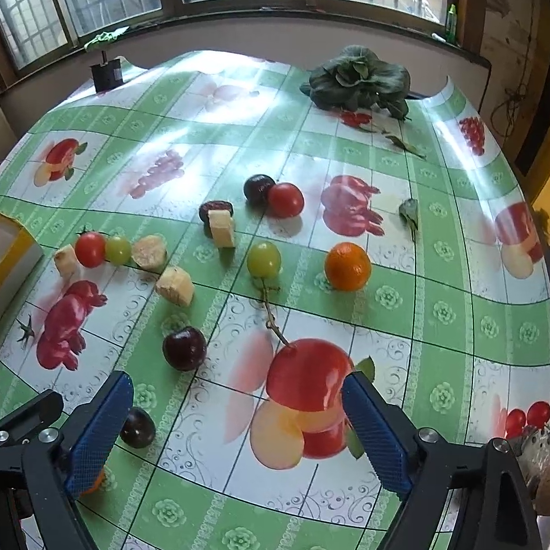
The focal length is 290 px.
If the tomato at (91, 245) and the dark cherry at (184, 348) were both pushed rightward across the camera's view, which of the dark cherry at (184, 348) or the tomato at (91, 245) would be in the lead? the dark cherry
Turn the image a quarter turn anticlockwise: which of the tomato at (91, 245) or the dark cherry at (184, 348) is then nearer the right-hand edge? the dark cherry
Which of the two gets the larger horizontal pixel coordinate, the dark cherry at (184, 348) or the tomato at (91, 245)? the dark cherry
